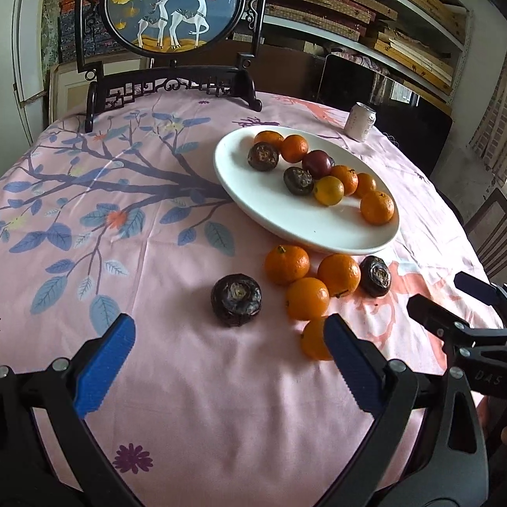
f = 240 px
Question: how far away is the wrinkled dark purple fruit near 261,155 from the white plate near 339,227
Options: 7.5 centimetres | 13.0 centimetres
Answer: 13.0 centimetres

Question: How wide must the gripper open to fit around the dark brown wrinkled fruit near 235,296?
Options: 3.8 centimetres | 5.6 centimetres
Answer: 3.8 centimetres

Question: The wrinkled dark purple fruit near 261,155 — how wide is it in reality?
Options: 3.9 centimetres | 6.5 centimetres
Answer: 3.9 centimetres

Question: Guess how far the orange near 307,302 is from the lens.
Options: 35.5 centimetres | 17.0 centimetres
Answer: 17.0 centimetres

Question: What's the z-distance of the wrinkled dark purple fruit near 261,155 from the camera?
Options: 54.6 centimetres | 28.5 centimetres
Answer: 28.5 centimetres

